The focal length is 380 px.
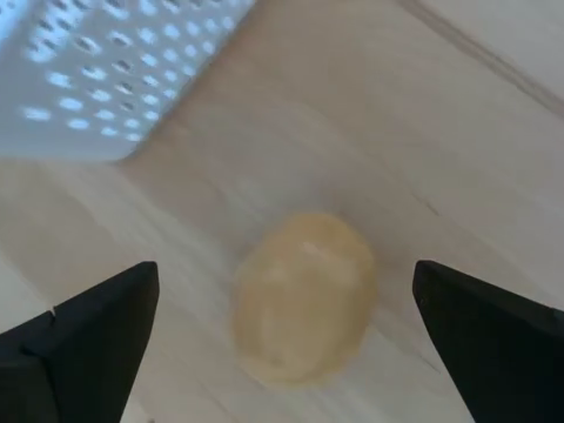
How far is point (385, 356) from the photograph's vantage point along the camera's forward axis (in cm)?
14.3

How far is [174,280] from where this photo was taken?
0.159 m

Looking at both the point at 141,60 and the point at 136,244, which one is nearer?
the point at 141,60

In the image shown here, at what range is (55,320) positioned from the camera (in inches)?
2.65

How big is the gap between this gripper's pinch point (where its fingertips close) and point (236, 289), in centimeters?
4.9

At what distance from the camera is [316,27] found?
149mm

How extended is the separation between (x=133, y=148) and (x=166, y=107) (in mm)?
21

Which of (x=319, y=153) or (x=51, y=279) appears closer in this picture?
(x=319, y=153)

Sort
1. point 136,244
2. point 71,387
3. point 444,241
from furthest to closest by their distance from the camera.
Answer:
1. point 136,244
2. point 444,241
3. point 71,387

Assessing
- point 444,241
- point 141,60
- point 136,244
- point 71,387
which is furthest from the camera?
point 136,244

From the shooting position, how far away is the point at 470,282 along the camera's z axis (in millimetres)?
94

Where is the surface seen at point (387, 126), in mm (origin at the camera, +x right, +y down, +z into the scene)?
(39, -32, 144)

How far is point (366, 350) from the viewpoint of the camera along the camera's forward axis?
0.473ft

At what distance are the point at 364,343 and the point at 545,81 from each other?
11.1 cm

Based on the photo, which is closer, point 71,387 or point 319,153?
point 71,387

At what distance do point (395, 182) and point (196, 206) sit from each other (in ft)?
0.259

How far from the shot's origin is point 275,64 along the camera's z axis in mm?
152

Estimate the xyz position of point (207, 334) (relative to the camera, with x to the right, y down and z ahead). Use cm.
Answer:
(-3.1, 5.1, 15.6)

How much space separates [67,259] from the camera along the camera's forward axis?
16.9cm

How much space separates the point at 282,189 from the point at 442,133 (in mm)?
61

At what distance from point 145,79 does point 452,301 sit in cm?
11.3

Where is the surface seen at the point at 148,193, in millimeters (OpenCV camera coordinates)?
(-58, -8, 162)

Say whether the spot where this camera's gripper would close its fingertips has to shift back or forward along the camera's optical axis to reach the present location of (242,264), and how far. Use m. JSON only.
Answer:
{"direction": "forward", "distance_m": 0.044}

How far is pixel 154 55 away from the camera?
0.393ft

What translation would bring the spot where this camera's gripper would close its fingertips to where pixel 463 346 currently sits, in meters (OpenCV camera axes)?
(0.039, 0.011, -0.020)

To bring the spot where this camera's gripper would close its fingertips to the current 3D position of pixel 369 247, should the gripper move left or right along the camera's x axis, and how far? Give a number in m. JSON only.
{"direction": "right", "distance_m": 0.030}

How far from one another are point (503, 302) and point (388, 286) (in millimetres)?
62
